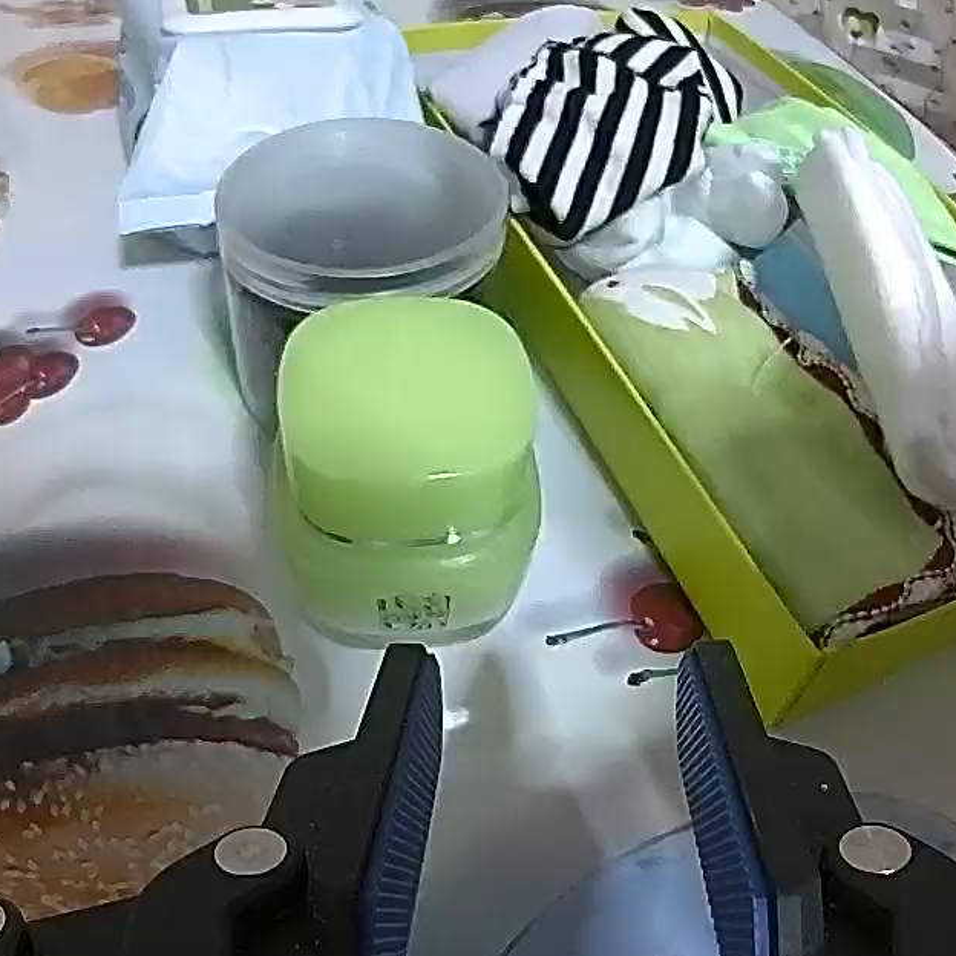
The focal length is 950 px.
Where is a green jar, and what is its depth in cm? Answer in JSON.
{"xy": [405, 405], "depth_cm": 16.7}
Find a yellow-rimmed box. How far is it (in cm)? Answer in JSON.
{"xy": [788, 668], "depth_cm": 18.2}
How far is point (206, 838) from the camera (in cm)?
16.4
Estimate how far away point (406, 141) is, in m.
0.231
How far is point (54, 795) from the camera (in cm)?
16.4
